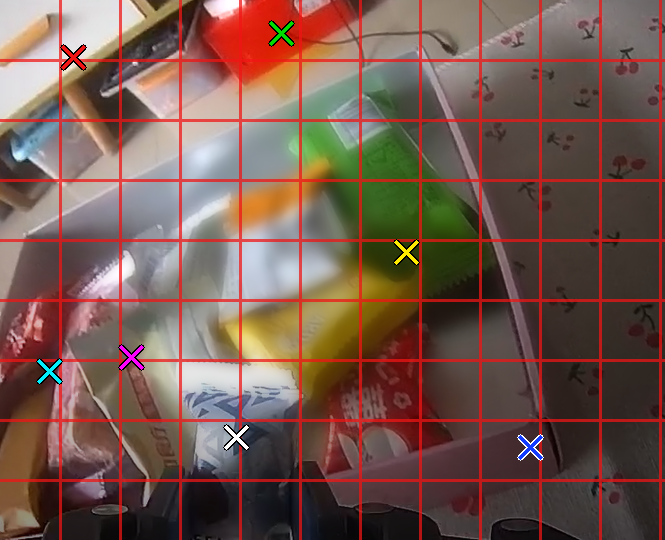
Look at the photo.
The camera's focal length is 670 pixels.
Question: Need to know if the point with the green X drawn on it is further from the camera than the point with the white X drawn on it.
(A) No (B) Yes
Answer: (B)

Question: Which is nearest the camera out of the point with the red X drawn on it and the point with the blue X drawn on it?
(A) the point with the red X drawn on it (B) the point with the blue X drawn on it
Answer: (B)

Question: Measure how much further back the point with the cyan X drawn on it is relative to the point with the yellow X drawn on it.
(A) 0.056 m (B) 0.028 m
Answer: (A)

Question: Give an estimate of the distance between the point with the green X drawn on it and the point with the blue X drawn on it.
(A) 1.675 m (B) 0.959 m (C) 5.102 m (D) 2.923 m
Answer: (B)

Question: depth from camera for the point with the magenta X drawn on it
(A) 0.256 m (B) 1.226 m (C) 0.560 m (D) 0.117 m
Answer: (A)

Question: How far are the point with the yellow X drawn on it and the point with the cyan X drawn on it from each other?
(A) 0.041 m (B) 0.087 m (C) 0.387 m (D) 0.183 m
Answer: (D)

